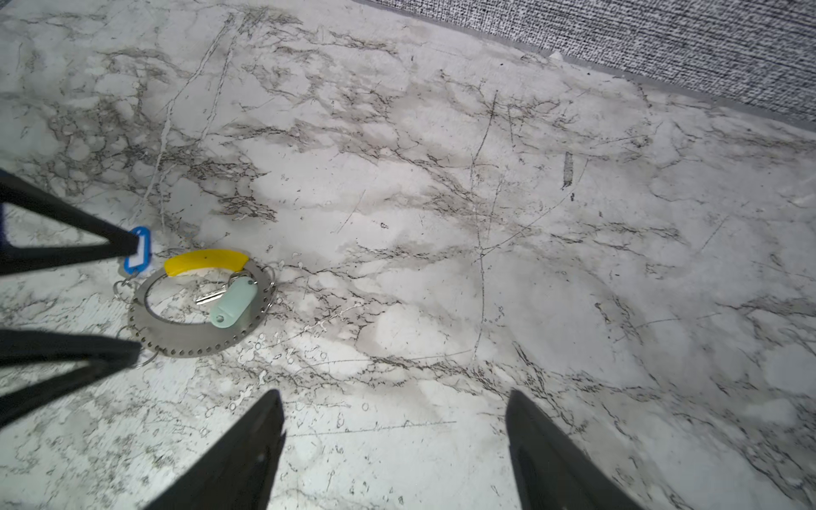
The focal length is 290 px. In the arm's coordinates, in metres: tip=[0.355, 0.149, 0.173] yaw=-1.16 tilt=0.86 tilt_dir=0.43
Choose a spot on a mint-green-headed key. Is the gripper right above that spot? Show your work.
Mint-green-headed key: pixel (242, 291)
Going straight down, the gripper lands at: (396, 386)
Error right in the image: about -0.145 m
Error up in the image: about 0.076 m
Image right, in the arm's axes = (cos(yaw), sin(yaw)) = (cos(-1.16), sin(-1.16)) = (0.399, -0.917)
Image up, in the arm's axes = (-sin(yaw), cos(yaw)) = (0.917, 0.399)
Move = error right * image right + error up * image up = -0.145 * (0.399, -0.917) + 0.076 * (0.917, 0.399) = (0.012, 0.163) m
Goal = tip + move = (0.355, 0.149) + (0.012, 0.163) = (0.367, 0.312) m
Distance to move = sqrt(0.012^2 + 0.163^2) = 0.163 m
Lined up (within 0.02 m)? 0.163 >= 0.02, so no
